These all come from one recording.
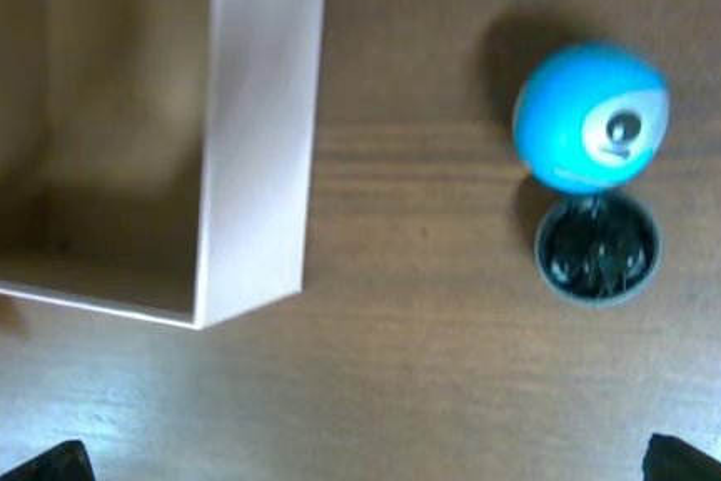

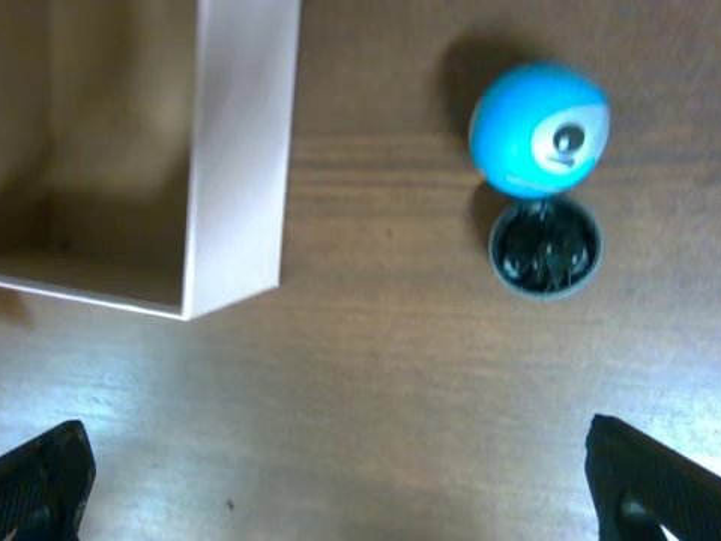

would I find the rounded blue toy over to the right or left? right
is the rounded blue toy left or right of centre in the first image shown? right
